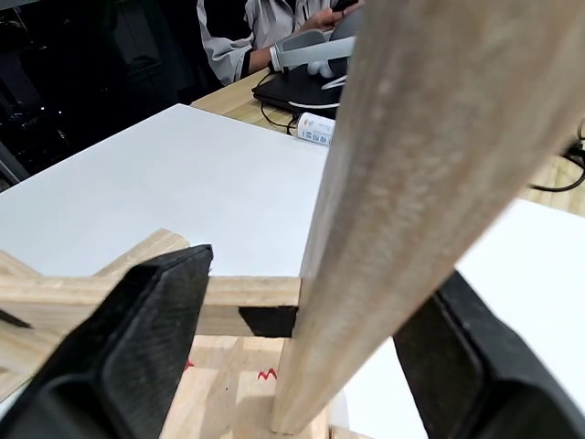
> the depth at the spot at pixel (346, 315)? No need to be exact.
3 in.
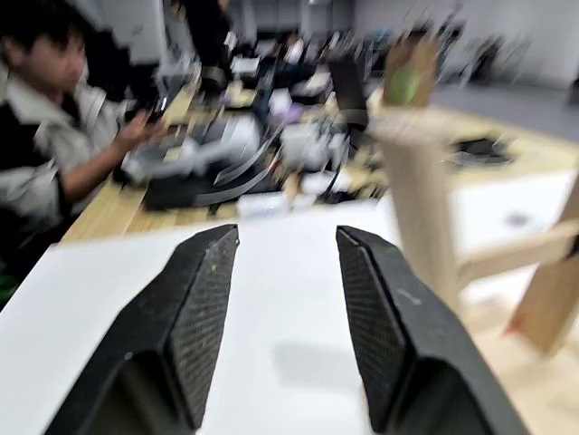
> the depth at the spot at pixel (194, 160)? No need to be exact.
23 in.
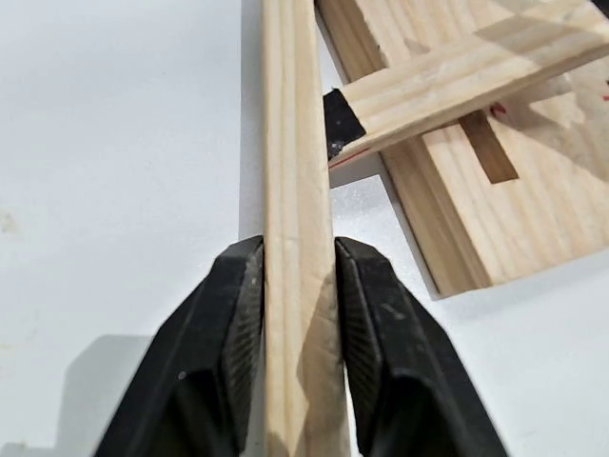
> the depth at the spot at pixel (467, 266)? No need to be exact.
4 in.
